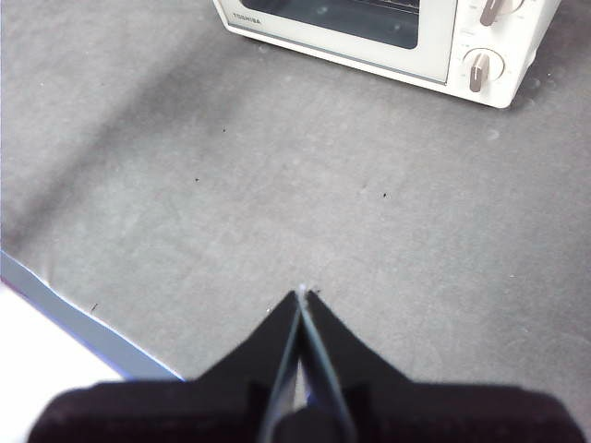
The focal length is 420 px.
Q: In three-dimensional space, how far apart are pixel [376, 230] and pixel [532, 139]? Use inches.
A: About 7.3 in, straight-line.
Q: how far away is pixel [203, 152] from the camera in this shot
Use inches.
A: 19.9 in from the camera.
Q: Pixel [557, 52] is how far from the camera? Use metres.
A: Roughly 0.464 m from the viewpoint.
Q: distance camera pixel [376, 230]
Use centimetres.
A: The depth is 42.1 cm.
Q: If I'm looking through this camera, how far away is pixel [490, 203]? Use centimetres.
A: 40.8 cm, roughly.
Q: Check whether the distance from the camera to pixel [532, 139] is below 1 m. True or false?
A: True
